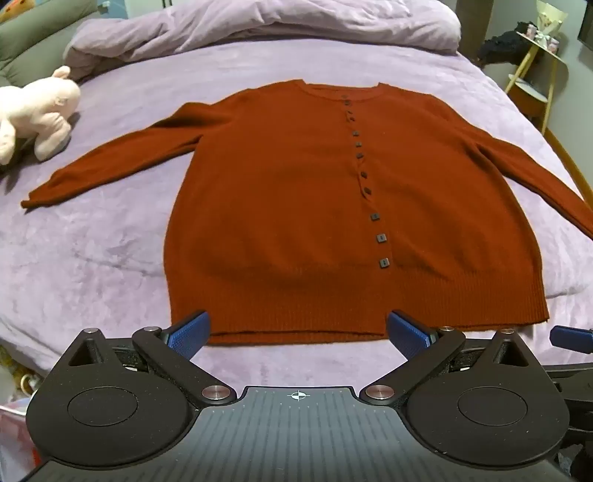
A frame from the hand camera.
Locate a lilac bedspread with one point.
(93, 260)
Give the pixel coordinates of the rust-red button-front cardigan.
(289, 208)
